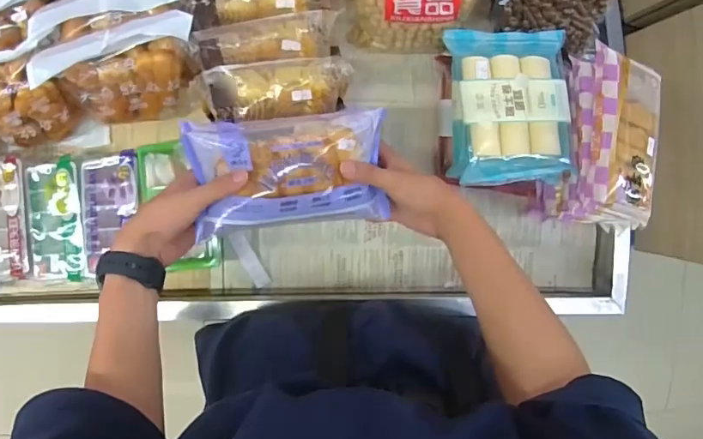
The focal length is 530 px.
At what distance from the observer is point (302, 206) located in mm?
499

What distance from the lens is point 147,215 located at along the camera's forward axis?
466 mm

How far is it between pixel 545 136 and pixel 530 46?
11.0 centimetres

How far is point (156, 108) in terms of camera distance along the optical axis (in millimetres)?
616

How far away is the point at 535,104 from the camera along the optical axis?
22.61 inches

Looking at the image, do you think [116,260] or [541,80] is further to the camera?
[541,80]

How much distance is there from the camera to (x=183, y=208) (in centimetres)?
47.2

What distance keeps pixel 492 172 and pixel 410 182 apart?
5.40 inches

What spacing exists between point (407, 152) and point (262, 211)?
0.882ft

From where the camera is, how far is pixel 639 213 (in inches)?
22.23

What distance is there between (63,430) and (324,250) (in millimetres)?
431

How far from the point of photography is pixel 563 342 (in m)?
0.42

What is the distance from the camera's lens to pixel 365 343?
442 mm

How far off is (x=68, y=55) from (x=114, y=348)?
316 mm

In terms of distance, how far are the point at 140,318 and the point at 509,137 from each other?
44.1 centimetres

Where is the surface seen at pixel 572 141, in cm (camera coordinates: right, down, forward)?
(26.7, -10.3, 59.5)

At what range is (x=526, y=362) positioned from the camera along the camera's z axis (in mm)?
413

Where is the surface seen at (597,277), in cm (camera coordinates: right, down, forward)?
(36.7, 7.2, 71.8)

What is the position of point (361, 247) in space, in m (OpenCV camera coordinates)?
(0.013, 0.037, 0.697)
